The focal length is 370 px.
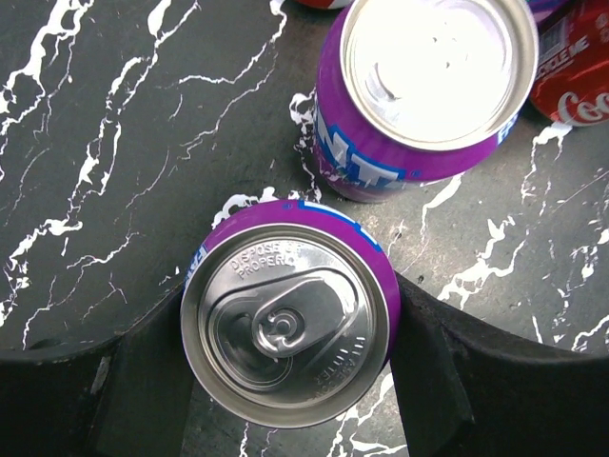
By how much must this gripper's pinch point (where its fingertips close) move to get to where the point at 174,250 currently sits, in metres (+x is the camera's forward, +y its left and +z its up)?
(0.069, 0.070, 0.007)

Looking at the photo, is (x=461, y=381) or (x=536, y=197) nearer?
(x=461, y=381)

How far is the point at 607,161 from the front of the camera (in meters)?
0.211

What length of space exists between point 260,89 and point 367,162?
0.126 meters

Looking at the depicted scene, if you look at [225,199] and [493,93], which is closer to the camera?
[493,93]

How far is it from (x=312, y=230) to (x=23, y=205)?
20.5cm

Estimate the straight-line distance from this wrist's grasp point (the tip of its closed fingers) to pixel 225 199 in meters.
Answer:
0.087

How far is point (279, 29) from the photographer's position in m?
0.216

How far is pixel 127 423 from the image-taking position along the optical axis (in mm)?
82

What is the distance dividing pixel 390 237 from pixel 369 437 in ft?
0.382

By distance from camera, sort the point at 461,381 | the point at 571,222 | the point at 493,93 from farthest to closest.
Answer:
1. the point at 571,222
2. the point at 493,93
3. the point at 461,381

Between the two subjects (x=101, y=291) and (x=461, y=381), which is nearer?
(x=461, y=381)

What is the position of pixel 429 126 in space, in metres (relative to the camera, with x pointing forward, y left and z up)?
(0.102, -0.036, 0.029)

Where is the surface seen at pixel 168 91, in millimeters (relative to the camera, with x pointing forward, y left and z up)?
(218, 76, 82)

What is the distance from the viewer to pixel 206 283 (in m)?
0.107

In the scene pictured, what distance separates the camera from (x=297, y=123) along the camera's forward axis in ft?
0.708

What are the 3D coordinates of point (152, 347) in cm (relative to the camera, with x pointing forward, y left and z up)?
(9.5, 3.7, -3.0)

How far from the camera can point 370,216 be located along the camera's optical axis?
0.704 feet

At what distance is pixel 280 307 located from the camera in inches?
4.03

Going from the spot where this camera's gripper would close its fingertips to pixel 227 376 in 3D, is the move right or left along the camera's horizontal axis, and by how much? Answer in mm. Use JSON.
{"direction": "left", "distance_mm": 18}

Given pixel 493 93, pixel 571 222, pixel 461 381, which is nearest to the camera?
pixel 461 381

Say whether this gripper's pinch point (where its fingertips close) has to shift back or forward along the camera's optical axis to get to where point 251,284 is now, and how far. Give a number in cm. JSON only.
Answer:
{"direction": "back", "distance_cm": 4.5}

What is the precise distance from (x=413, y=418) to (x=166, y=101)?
203 millimetres

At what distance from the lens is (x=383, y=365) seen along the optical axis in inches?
4.32

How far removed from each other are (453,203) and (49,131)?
24.1 cm

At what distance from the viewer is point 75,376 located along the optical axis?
0.063 m

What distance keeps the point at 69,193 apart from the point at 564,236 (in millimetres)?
290
